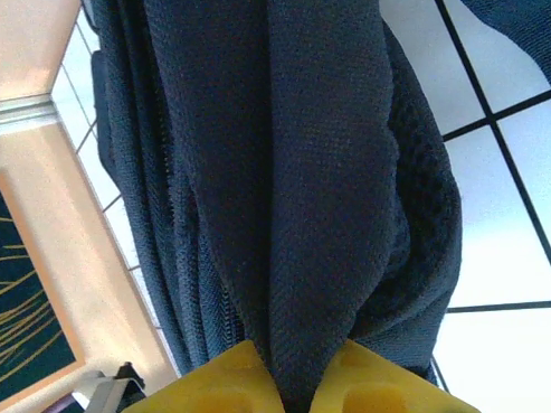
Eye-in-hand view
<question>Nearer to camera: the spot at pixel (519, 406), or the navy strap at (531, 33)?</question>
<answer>Closer: the navy strap at (531, 33)</answer>
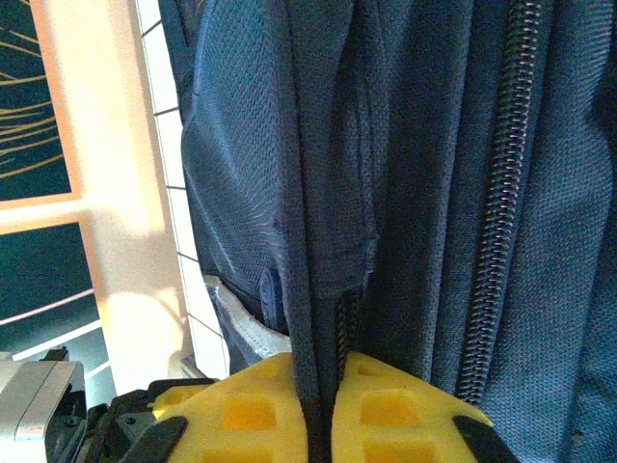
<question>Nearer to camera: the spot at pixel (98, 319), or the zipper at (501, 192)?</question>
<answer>Closer: the zipper at (501, 192)</answer>
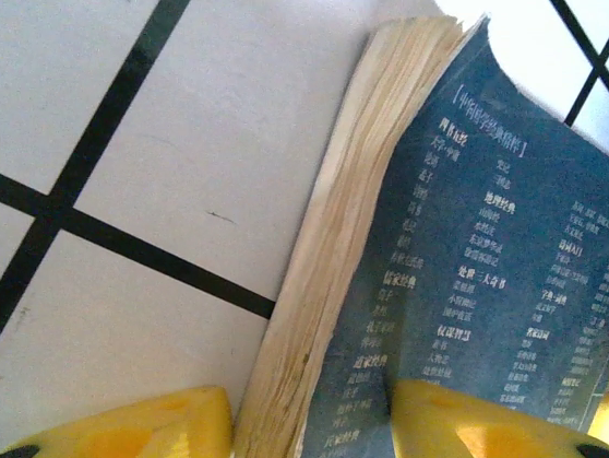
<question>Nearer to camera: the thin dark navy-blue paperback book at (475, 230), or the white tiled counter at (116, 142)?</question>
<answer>Closer: the white tiled counter</answer>
